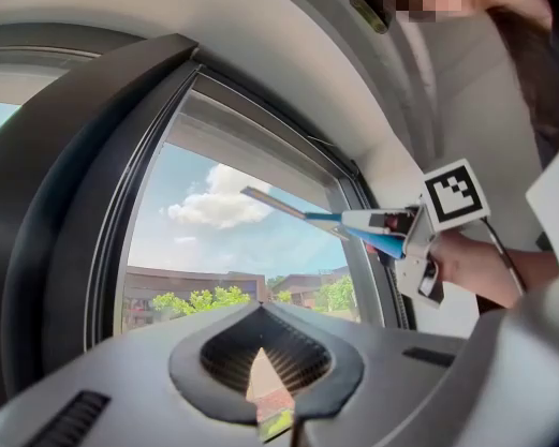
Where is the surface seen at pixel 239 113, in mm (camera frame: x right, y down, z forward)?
(-118, -352, 443)

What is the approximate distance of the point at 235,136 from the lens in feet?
1.571

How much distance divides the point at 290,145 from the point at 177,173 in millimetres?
430

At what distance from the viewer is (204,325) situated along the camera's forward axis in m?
0.069

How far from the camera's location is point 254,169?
1.706ft

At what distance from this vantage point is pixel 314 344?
0.063m

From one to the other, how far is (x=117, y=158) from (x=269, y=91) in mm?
554

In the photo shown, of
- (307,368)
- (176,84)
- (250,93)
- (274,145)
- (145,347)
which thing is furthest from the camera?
(274,145)

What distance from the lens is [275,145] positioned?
0.575 m

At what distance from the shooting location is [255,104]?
377mm

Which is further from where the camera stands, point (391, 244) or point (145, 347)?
point (391, 244)

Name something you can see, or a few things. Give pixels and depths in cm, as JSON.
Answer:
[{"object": "squeegee", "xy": [344, 224], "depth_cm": 25.5}]

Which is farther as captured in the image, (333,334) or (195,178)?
(195,178)

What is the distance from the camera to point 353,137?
0.700 metres

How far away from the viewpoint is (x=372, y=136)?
0.702m

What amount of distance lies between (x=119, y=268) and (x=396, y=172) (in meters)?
0.942

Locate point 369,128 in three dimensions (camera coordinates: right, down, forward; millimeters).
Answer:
(430, -442, 655)

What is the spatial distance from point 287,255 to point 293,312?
0.422 metres
